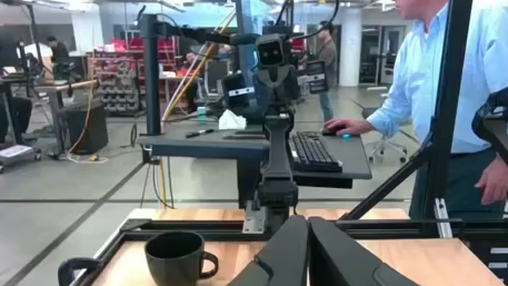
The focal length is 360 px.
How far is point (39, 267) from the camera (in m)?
1.984
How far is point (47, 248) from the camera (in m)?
2.152
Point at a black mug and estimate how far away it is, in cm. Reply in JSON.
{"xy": [168, 272], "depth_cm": 62.6}
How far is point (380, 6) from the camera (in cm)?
387.4
